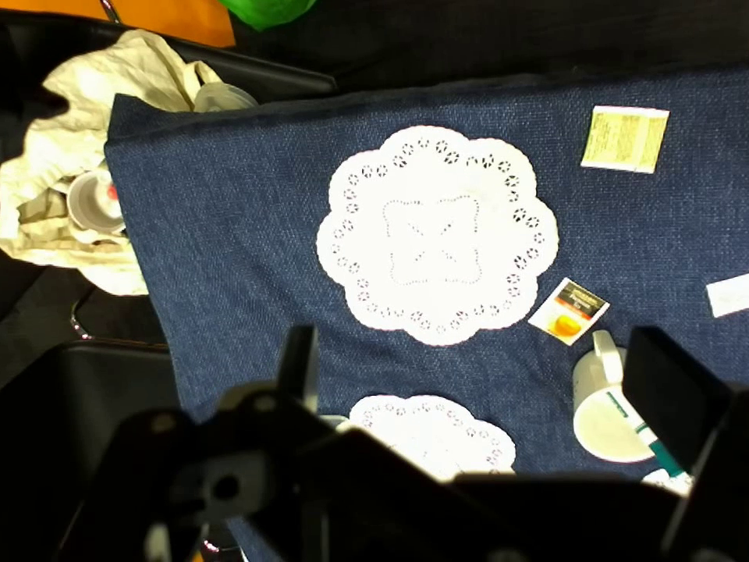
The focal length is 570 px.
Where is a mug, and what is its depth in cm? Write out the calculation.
Pixel: (608, 438)
Edges: (589, 351), (618, 462)
Apparent size = √((618 − 589)² + (462 − 351)²) = 115 px
True size ≈ 11.6 cm
Depth = focal length × true size ÷ apparent size = 570 × 11.6 ÷ 115 = 57.5 cm
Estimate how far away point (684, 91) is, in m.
0.502
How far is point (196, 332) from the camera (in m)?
0.715
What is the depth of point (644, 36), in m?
1.151
